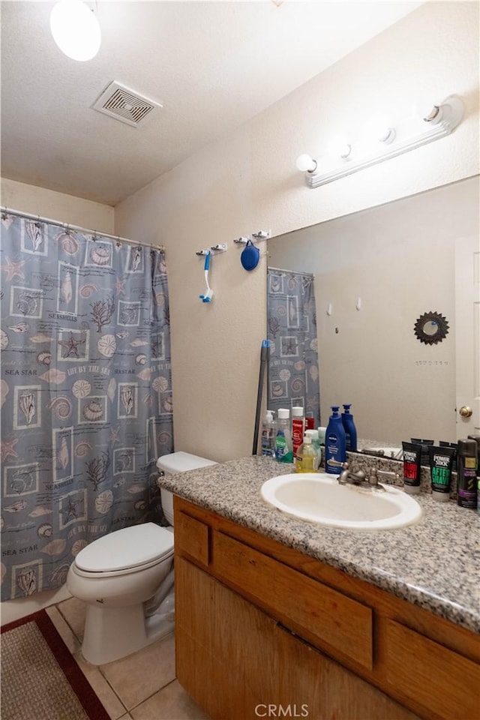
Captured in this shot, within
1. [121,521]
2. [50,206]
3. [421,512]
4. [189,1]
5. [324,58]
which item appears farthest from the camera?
[50,206]

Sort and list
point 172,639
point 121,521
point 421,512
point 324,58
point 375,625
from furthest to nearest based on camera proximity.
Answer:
point 121,521 → point 172,639 → point 324,58 → point 421,512 → point 375,625

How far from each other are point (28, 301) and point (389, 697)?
1.98 meters

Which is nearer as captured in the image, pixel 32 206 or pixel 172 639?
pixel 172 639

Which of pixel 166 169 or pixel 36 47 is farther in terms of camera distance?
pixel 166 169

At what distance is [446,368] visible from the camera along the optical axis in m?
1.16

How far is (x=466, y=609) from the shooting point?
2.02 ft

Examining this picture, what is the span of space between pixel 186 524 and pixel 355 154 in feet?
4.78

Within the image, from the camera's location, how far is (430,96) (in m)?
1.16

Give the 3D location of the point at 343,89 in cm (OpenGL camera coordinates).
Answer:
(40, 104, -139)

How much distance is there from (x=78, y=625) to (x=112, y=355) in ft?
4.40

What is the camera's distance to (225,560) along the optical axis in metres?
1.08

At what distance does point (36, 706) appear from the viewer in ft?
4.32

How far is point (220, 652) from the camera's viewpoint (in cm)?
111

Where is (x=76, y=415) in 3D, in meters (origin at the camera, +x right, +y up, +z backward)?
(-0.88, -0.30, -1.95)

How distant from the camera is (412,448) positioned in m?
1.16

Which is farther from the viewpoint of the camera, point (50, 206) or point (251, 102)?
point (50, 206)

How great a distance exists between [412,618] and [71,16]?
171cm

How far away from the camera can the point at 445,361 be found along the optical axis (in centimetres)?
116

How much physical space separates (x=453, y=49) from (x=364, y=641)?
163 centimetres

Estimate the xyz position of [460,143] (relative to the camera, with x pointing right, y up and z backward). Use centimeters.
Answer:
(67, 66, -111)

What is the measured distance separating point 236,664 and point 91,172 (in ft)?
8.39

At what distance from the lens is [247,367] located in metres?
1.81
